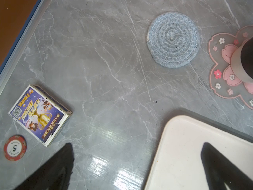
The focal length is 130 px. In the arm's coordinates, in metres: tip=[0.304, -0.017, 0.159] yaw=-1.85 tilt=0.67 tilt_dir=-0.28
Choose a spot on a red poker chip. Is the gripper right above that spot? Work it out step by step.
Red poker chip: at (14, 148)
Spot straight below the gripper: (136, 123)
Offset right in the picture ~ -0.218 m
Offset up in the picture ~ -0.039 m
Picture right, in the arm's axes = (cos(yaw), sin(yaw)) = (cos(-1.85), sin(-1.85)) = (-0.276, -0.961)
Picture up, in the arm's axes = (-sin(yaw), cos(yaw)) = (0.961, -0.276)
Move = offset right * picture right + offset up * picture up = -0.218 * (-0.276, -0.961) + (-0.039) * (0.961, -0.276) = (0.023, 0.220) m
Goal = tip + move = (0.304, -0.017) + (0.023, 0.220) = (0.327, 0.203) m
Length of the move = sqrt(0.023**2 + 0.220**2) = 0.221 m
Lined up (within 0.02 m)? 0.221 >= 0.02, so no
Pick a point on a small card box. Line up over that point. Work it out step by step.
Small card box: at (39, 113)
Spot straight below the gripper: (136, 123)
Offset right in the picture ~ -0.167 m
Offset up in the picture ~ 0.018 m
Picture right, in the arm's axes = (cos(yaw), sin(yaw)) = (cos(-1.85), sin(-1.85)) = (-0.276, -0.961)
Picture up, in the arm's axes = (-sin(yaw), cos(yaw)) = (0.961, -0.276)
Move = offset right * picture right + offset up * picture up = -0.167 * (-0.276, -0.961) + 0.018 * (0.961, -0.276) = (0.063, 0.156) m
Goal = tip + move = (0.304, -0.017) + (0.063, 0.156) = (0.367, 0.139) m
Length of the move = sqrt(0.063**2 + 0.156**2) = 0.168 m
Lined up before moving (within 0.02 m)? 0.168 >= 0.02, so no
